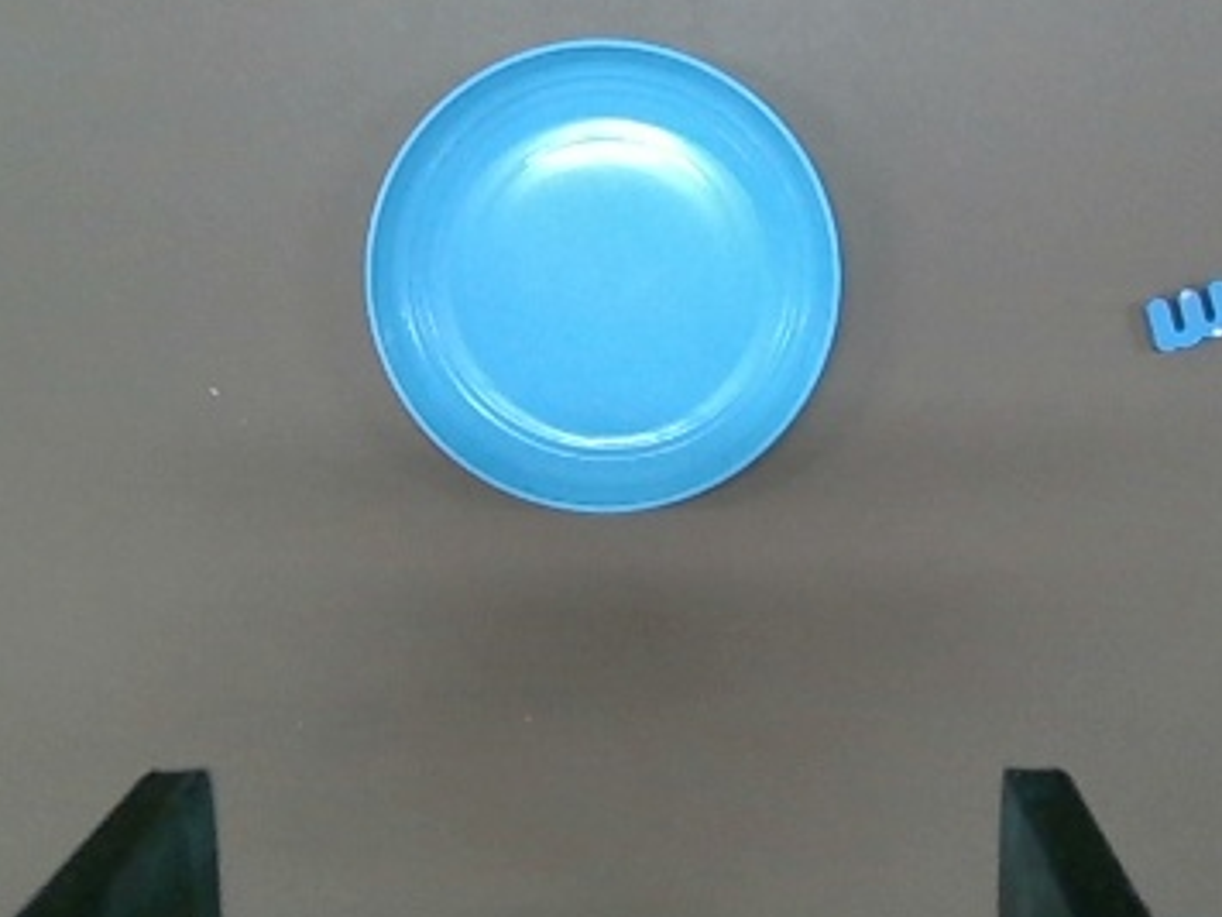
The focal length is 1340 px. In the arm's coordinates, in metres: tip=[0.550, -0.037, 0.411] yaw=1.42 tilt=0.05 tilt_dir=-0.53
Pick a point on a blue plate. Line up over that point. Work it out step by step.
Blue plate: at (605, 238)
Spot straight below the gripper: (693, 310)
Error right in the image ≈ -0.037 m
Error up in the image ≈ 0.031 m
Image right, in the arm's axes = (cos(yaw), sin(yaw)) = (cos(1.42), sin(1.42)) = (0.150, 0.989)
Image up, in the arm's axes = (-sin(yaw), cos(yaw)) = (-0.989, 0.150)
Move = error right × image right + error up × image up = -0.037 × (0.150, 0.989) + 0.031 × (-0.989, 0.150) = (-0.036, -0.032) m
Goal = tip + move = (0.550, -0.037) + (-0.036, -0.032) = (0.514, -0.069) m
Distance to move = √((-0.036)² + (-0.032)²) = 0.048 m
Lined up to begin with (within 0.02 m)? 0.048 ≥ 0.02, so no
